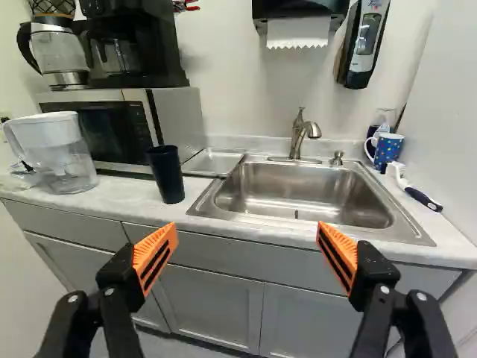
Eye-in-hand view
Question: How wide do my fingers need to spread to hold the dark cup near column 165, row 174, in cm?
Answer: 7.6 cm

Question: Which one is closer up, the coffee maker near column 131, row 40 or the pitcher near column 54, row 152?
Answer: the pitcher

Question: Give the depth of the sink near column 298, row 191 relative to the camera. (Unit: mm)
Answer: 868 mm

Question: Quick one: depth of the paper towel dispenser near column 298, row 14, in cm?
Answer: 54.1 cm

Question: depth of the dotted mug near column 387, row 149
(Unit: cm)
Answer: 69.7 cm

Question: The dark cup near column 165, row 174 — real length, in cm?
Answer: 18.1 cm

